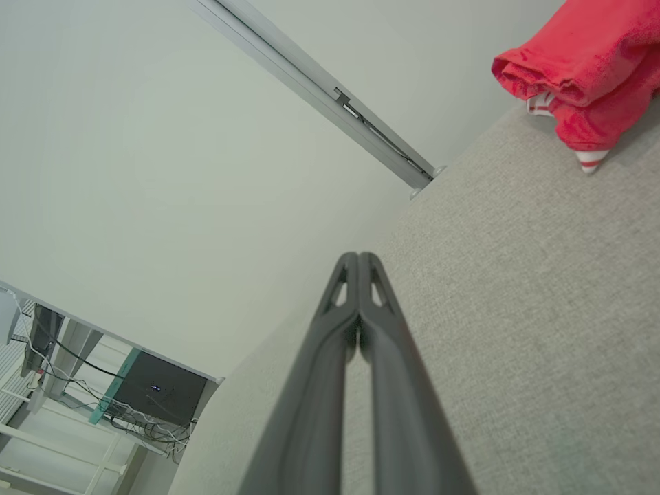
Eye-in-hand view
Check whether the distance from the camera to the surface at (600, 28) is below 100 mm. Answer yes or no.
No.
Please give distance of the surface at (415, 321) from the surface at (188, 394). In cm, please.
roughly 221.5 cm
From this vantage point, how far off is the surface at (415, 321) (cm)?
27.4 cm from the camera.
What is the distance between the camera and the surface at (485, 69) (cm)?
The surface at (485, 69) sits about 57.4 cm away.
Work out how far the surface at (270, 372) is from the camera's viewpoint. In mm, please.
Roughly 493 mm from the viewpoint.
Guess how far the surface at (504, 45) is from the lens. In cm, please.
It's roughly 54.8 cm from the lens.
